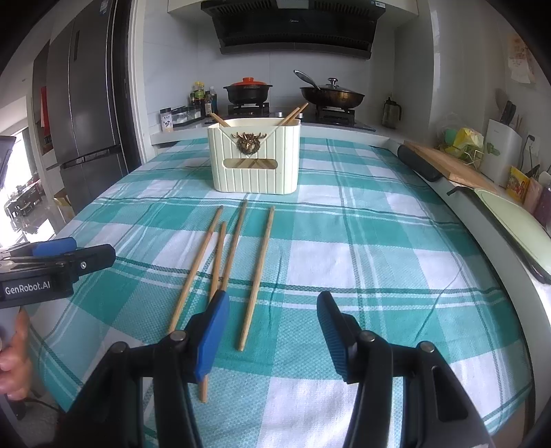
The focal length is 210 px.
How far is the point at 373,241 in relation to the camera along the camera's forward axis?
0.895 ft

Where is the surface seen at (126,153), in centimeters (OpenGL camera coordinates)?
(-69.5, 40.4, -77.8)

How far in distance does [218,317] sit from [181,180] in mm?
428

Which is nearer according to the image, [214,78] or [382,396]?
[382,396]

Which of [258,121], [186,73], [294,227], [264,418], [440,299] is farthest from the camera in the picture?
[186,73]

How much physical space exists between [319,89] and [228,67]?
0.712 meters

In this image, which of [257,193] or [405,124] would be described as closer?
[257,193]

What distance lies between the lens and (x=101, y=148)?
77.1 centimetres

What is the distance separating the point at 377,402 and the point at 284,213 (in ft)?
0.979

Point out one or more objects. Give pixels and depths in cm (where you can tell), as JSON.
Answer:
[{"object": "pot", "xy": [248, 91], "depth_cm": 83.2}, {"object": "chopsticks", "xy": [232, 253], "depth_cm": 25.2}, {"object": "tray", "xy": [509, 217]}, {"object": "cutting board", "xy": [451, 165]}, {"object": "fridge", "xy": [82, 114]}, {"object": "wok", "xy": [333, 94], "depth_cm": 74.4}]

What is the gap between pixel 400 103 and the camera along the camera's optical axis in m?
0.866

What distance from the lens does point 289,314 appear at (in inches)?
7.49

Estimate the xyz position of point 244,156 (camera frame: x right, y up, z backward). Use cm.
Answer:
(-4.7, 13.8, -34.0)

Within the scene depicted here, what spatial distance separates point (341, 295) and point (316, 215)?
0.490 ft

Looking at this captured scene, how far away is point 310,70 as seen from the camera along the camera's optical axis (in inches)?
38.00

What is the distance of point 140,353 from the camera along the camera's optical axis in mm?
65

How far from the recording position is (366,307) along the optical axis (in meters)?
0.192

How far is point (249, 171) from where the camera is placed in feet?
1.165
